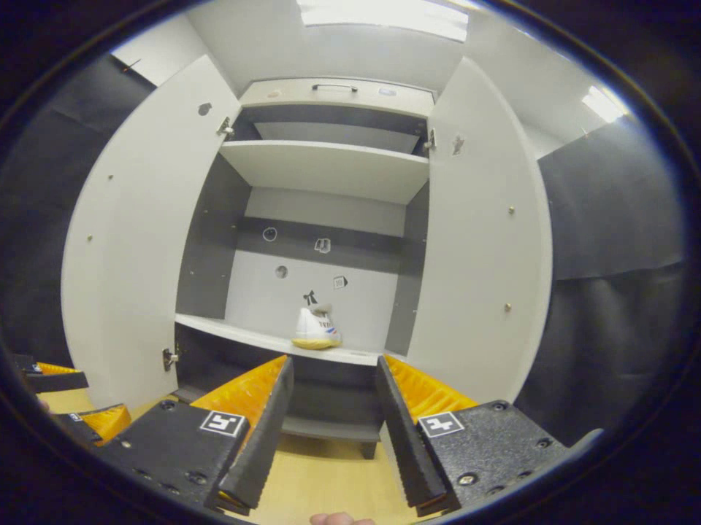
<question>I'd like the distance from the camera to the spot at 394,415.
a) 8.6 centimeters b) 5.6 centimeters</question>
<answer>a)</answer>
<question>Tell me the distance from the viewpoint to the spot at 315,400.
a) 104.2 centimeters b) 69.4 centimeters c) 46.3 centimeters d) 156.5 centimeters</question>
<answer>c)</answer>
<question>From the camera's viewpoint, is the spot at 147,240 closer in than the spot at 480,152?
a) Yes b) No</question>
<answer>b)</answer>
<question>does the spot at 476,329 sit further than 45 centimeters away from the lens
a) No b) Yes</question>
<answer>a)</answer>
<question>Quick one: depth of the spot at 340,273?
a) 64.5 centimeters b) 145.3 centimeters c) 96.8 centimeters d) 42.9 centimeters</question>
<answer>a)</answer>
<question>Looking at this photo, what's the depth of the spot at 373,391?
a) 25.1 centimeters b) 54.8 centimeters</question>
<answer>b)</answer>
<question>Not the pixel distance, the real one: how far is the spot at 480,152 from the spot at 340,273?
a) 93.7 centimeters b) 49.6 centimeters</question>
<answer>b)</answer>
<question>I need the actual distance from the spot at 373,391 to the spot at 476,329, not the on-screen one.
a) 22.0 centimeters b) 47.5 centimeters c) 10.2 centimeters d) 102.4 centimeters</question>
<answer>b)</answer>
